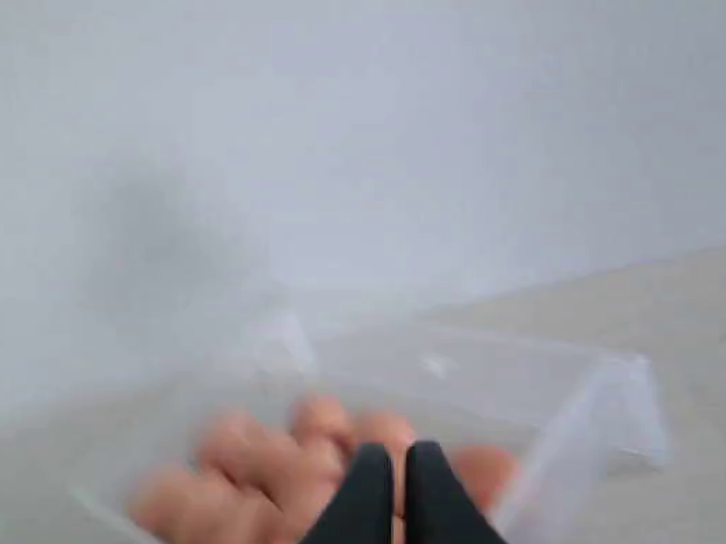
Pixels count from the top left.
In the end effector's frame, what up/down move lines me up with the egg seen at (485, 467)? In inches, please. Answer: For the arm to point straight at the egg seen at (485, 467), its up/down shift in the gripper's frame is 5.9 inches down.
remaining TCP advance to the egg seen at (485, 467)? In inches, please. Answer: That'd be 9.2 inches.
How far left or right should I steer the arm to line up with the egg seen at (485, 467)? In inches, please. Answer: 1.9 inches to the right to line up with the egg seen at (485, 467).
